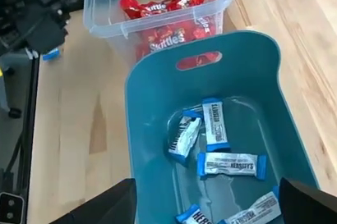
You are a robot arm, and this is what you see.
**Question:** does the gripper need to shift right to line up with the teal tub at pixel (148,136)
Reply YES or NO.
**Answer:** NO

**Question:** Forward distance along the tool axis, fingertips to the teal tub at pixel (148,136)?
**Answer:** 23.8 centimeters or so.

